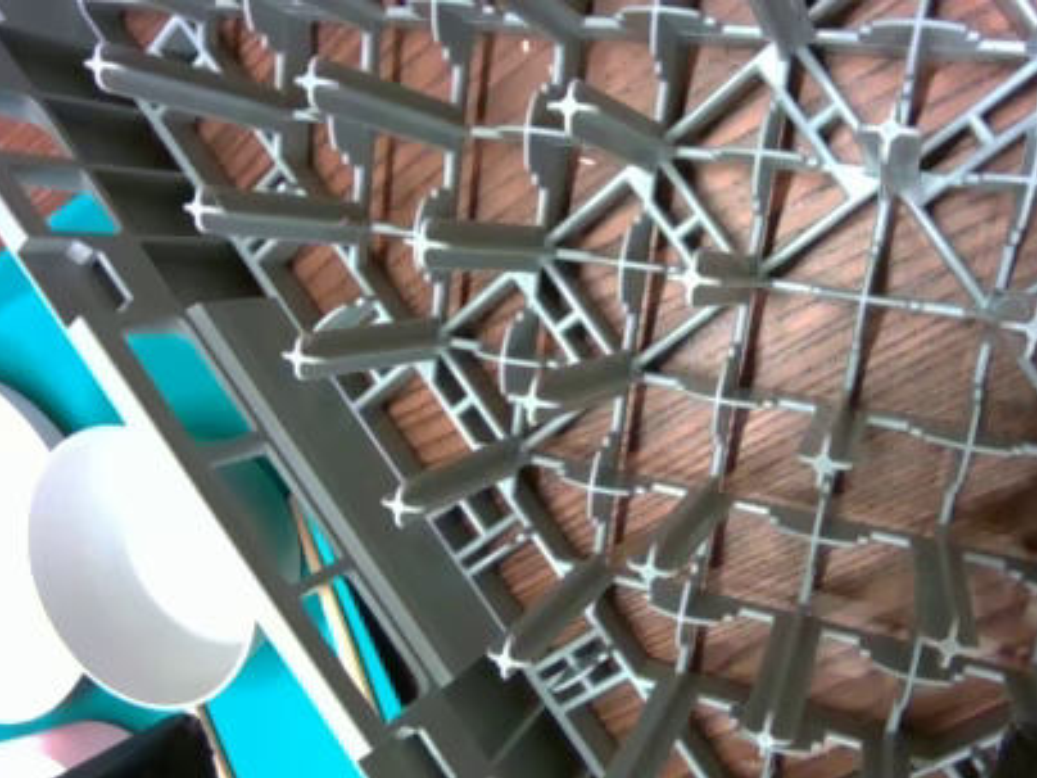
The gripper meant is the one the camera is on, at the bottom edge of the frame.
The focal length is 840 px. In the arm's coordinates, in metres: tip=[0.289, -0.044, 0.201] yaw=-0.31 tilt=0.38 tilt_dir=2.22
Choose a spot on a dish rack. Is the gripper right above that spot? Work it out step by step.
Dish rack: at (814, 386)
Where the gripper would land: (785, 439)
Error right in the picture ≈ 0.009 m
Error up in the picture ≈ 0.019 m
Picture right, in the arm's axes = (cos(yaw), sin(yaw)) = (cos(-0.31), sin(-0.31)) = (0.952, -0.305)
Picture up, in the arm's axes = (-sin(yaw), cos(yaw)) = (0.305, 0.952)
Move = error right × picture right + error up × picture up = 0.009 × (0.952, -0.305) + 0.019 × (0.305, 0.952) = (0.014, 0.015) m
Target = tip + move = (0.289, -0.044) + (0.014, 0.015) = (0.303, -0.029) m
Length of the move = √(0.014² + 0.015²) = 0.021 m
Lined up (within 0.02 m)? 0.021 ≥ 0.02, so no
